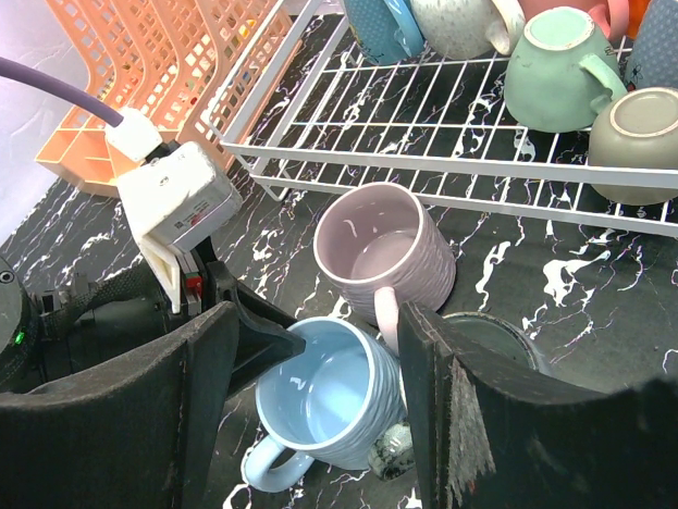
**Question:** Tell me how far into the scene the lilac cup located at (384, 251) sits, measured from the camera. I need it in millimetres. Roughly is fine. Just the number.
**Answer:** 407

**Question:** Is it the spot at pixel (210, 421) or the spot at pixel (588, 234) that's closer to the camera?
**Answer:** spot at pixel (210, 421)

**Question:** Let me know the depth of the spot at pixel (334, 95). I need it in millimetres. Roughly is fine. Just the number.
**Answer:** 567

**Question:** How far off is the lilac cup located at (384, 251) from the spot at pixel (416, 309) (millimetres)? Roughly is fine. Just the number.
**Answer:** 277

**Question:** How far into the scene is the spot at pixel (416, 309), counting from the camera (millimetres)? Roughly is fine. Just the number.
**Answer:** 131

**Question:** Can you tell how far the spot at pixel (512, 62) is from the camera (millimetres)? Roughly is fine. Just the number.
**Answer:** 348

**Question:** I'd like to know the distance between the spot at pixel (187, 240) and the spot at pixel (334, 95). I need it in millimetres. Roughly is fine. Just the number.
**Answer:** 420

